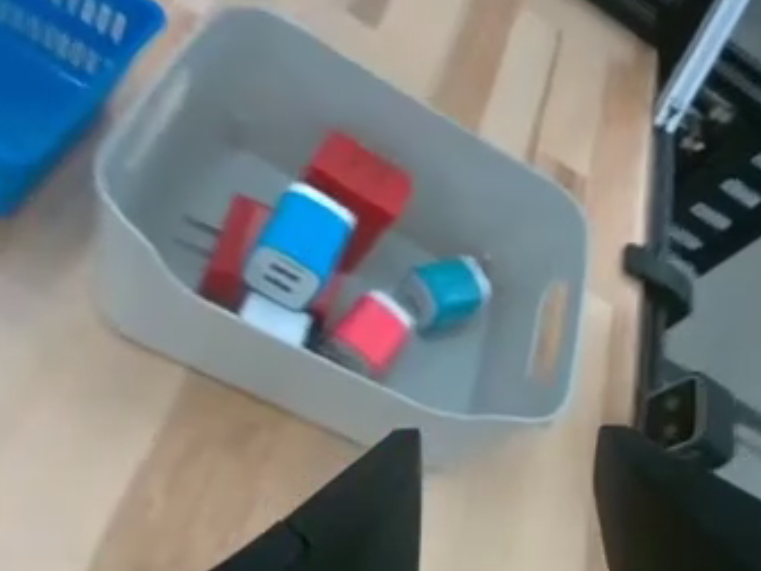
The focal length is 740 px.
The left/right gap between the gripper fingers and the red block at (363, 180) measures 5 centimeters to the left.
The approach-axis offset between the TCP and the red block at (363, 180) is 24 centimeters.
